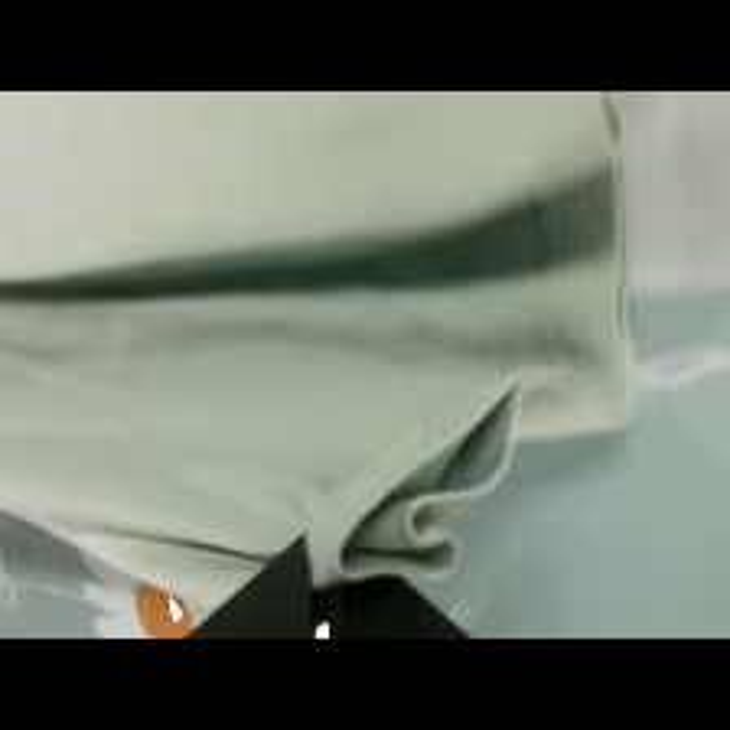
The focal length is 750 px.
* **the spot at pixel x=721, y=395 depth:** 0.196 metres
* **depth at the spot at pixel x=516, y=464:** 0.234 metres
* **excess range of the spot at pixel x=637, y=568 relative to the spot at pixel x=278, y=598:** 0.074 metres
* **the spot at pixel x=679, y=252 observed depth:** 0.194 metres
